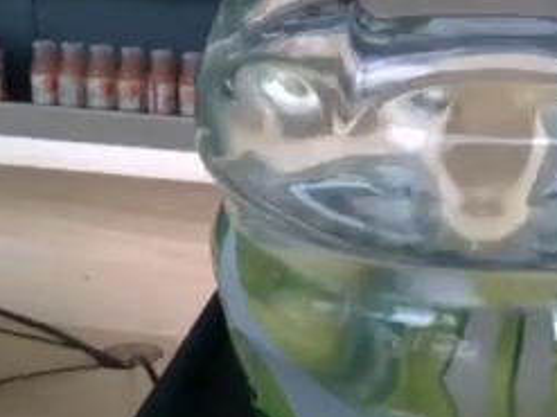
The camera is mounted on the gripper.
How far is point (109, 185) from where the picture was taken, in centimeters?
Looks like 61 cm.
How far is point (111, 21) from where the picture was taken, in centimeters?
Looks like 202 cm.
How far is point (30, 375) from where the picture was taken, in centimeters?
Looks like 57 cm.
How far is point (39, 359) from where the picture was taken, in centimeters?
Looks like 59 cm.
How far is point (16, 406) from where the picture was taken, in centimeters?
Looks like 53 cm.
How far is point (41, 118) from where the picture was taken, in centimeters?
Looks like 58 cm.
